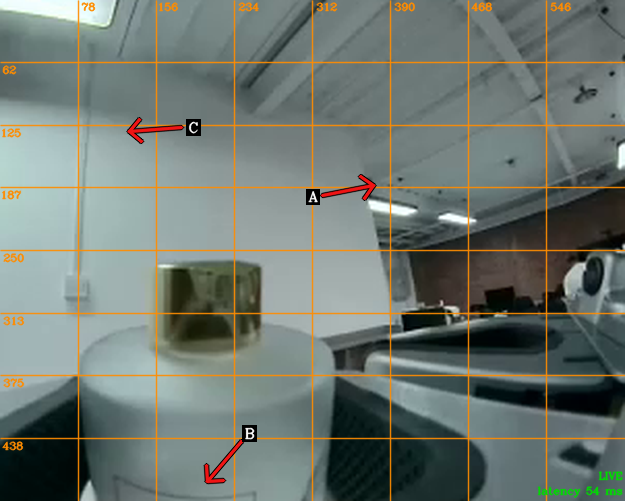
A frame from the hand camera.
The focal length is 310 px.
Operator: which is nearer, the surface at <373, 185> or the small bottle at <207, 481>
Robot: The small bottle at <207, 481>.
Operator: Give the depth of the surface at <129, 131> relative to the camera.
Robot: ~1.32 meters.
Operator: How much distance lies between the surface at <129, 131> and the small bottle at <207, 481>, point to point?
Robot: ~1.67 meters.
